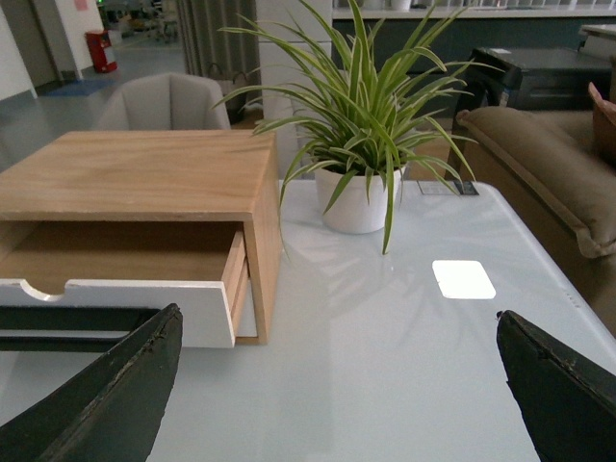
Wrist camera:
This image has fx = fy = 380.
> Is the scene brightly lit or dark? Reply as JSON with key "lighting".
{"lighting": "bright"}
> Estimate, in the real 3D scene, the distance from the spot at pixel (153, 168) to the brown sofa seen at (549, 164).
1167 mm
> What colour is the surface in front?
white
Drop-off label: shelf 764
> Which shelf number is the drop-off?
764
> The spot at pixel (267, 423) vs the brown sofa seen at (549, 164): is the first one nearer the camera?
Yes
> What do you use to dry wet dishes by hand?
a tea towel
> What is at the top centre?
a potted plant with long green leaves
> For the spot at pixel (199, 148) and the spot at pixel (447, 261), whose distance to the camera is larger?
The spot at pixel (447, 261)
